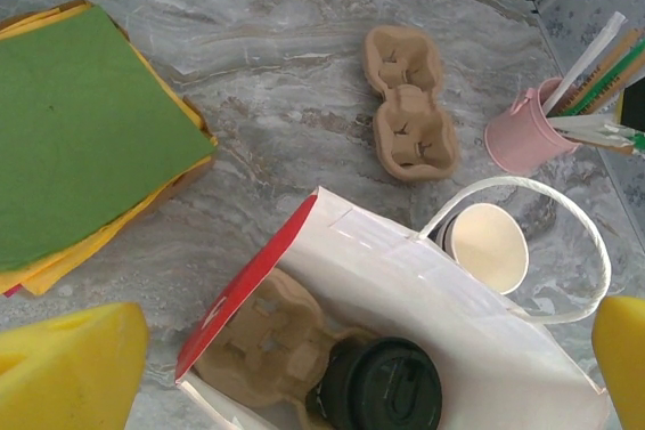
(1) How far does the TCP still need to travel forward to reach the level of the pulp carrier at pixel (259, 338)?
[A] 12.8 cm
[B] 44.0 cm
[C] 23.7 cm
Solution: C
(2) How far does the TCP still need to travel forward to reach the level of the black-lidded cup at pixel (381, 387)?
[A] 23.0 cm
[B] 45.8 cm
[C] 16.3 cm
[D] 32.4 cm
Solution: C
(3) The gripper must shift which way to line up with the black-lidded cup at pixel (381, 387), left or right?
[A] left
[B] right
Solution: B
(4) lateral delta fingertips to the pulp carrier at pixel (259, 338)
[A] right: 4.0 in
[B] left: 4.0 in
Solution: B
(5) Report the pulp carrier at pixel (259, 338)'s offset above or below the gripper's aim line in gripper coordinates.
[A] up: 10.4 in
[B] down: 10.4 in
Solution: B
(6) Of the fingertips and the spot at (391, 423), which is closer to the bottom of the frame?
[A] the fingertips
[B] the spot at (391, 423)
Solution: B
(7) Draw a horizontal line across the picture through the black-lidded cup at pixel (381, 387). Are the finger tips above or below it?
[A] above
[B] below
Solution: A
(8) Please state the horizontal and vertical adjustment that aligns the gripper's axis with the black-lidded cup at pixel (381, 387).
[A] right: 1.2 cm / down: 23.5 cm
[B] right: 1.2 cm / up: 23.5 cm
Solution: A
